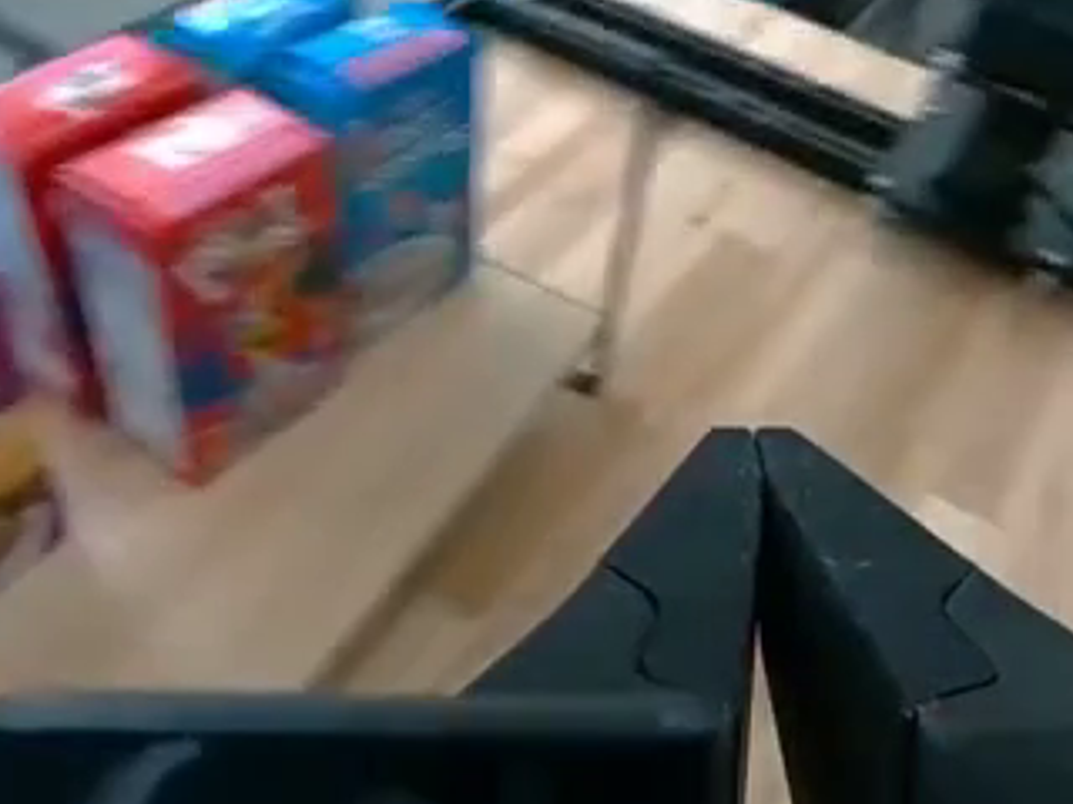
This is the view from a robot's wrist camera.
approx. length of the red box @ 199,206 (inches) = 5
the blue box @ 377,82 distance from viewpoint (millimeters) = 380
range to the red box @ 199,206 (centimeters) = 32
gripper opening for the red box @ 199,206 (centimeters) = 8
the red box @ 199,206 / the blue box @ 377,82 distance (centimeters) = 8
